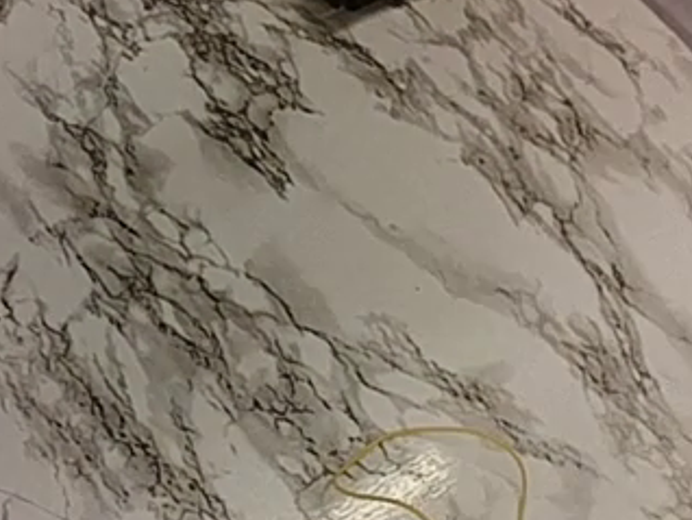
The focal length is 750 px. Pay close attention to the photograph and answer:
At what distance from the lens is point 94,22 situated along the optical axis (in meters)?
0.40

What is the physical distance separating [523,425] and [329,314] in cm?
10.2

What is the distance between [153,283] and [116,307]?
0.067 ft

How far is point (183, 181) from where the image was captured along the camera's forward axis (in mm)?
361

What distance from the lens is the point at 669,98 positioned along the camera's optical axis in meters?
0.45

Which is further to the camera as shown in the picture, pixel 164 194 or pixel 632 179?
pixel 632 179

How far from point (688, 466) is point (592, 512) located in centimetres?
6.0

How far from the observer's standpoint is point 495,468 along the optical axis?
1.046ft

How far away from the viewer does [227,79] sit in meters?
0.40

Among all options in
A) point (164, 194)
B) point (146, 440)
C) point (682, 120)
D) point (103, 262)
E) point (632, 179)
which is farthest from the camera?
point (682, 120)

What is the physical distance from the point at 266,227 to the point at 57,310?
10.6 centimetres

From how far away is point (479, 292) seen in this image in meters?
0.36

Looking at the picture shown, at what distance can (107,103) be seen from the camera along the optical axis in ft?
1.24

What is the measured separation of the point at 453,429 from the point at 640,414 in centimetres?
9.8

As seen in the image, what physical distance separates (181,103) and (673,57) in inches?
13.02

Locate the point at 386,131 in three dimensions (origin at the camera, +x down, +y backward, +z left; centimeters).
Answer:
(-6.8, -39.7, -2.2)

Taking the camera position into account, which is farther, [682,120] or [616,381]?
[682,120]

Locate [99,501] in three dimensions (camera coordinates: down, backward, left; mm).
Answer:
(99, -282, 98)

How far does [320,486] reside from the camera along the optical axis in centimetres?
30.3

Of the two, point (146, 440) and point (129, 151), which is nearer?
point (146, 440)

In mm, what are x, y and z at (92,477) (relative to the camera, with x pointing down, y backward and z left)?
(90, -287, 102)

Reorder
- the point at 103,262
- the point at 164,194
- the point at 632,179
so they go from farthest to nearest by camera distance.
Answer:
the point at 632,179
the point at 164,194
the point at 103,262

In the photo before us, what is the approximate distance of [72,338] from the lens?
1.027 ft
